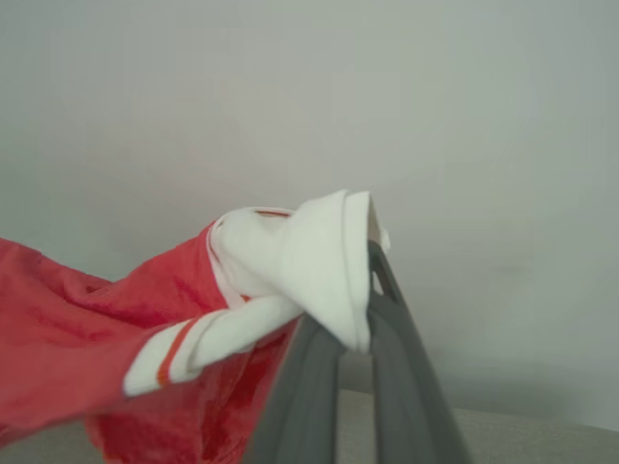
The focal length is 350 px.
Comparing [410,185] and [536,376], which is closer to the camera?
[410,185]

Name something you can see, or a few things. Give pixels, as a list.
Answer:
- garment (12, 319)

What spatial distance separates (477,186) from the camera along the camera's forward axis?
27.6 cm

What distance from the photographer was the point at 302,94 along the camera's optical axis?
26.2 centimetres

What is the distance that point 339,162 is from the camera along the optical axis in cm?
28.9

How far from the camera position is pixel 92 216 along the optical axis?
0.386 meters

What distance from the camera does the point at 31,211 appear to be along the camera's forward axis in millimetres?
400

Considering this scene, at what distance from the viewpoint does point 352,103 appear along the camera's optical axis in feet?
0.846

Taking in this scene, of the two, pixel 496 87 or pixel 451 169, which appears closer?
pixel 496 87

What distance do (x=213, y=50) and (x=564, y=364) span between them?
1.677ft

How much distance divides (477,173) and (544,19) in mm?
114

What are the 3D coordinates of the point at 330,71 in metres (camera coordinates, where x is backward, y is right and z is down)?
(-0.248, 0.016, -0.117)

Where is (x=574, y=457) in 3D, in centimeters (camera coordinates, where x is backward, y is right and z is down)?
(-24.7, 21.6, 18.7)

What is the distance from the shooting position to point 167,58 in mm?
268

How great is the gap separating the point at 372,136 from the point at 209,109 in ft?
0.435

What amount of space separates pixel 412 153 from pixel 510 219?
0.364ft

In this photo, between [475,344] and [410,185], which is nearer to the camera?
[410,185]

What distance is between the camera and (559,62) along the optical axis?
0.209 meters
